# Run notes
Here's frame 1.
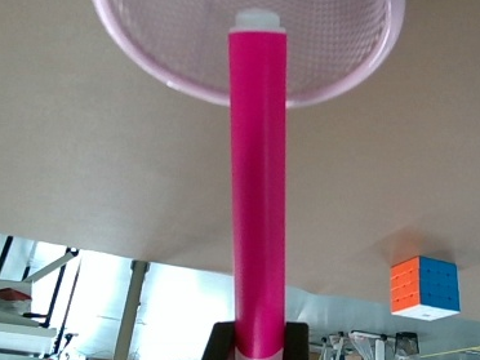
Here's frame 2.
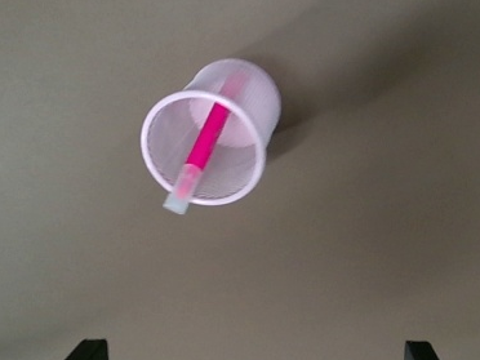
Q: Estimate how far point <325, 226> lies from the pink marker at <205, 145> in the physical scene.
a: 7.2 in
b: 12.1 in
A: a: 7.2 in
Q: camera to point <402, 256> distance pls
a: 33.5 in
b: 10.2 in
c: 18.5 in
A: c: 18.5 in
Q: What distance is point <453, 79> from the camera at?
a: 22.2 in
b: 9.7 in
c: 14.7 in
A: c: 14.7 in
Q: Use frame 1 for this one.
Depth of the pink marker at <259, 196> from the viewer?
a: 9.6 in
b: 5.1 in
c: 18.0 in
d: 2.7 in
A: b: 5.1 in
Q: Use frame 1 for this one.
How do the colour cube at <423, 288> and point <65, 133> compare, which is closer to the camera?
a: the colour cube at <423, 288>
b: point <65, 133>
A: b: point <65, 133>
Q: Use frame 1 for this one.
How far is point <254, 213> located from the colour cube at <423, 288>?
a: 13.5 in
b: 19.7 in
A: b: 19.7 in
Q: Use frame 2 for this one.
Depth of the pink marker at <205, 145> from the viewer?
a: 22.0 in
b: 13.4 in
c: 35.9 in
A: b: 13.4 in
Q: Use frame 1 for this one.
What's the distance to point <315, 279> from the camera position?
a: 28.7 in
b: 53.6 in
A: a: 28.7 in
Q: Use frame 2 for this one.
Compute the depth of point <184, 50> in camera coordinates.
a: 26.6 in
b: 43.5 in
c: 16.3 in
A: c: 16.3 in
